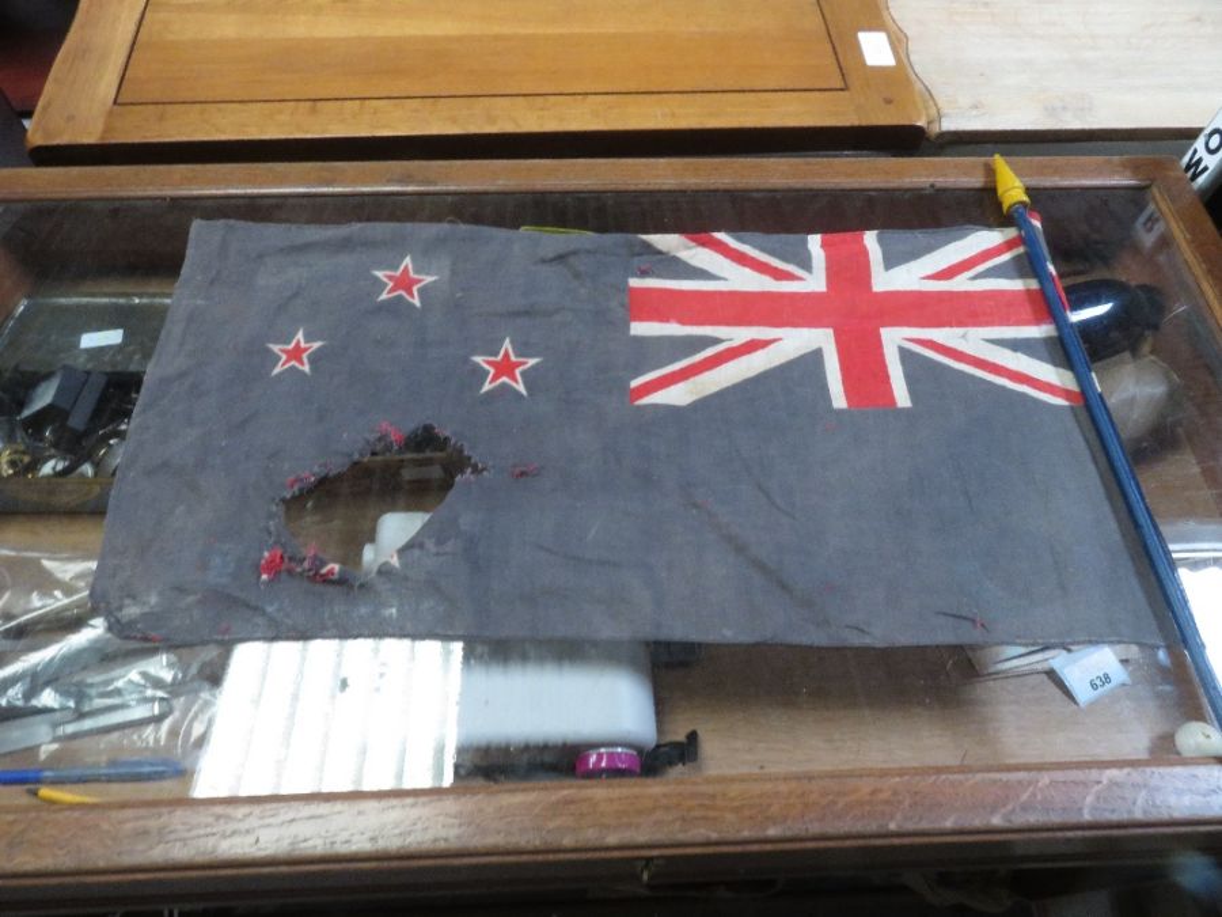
How much distance separates the camera from the surface at <253, 722> (cm)? Reply in plain English.
=> That's 92.1 centimetres.
How much distance separates the camera from the auction lot tag (cm)? Reply in plain English.
=> That's 94.8 centimetres.
How much distance separates the camera from the new zealand flag (cm)? Reply in plain English.
=> That's 98.0 centimetres.
How much distance separates the camera from the surface at <273, 368> (cm)? Reply in plain English.
=> That's 102.1 centimetres.
How much distance separates the camera from the surface at <617, 684> (cm)? Reply in plain English.
=> That's 92.8 centimetres.
